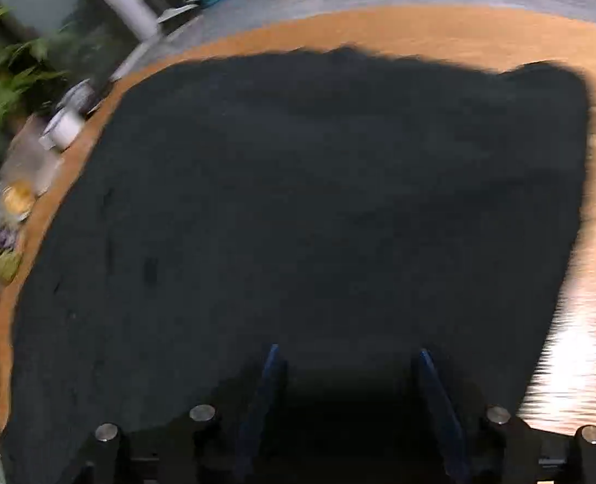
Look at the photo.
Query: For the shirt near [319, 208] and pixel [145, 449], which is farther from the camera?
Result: shirt near [319, 208]
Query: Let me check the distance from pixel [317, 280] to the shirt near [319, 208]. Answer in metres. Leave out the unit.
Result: 0.04
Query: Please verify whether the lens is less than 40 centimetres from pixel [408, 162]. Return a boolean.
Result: true
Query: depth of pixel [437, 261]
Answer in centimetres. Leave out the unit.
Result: 15
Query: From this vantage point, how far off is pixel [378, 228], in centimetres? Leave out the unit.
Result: 17
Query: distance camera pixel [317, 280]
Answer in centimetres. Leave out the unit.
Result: 17
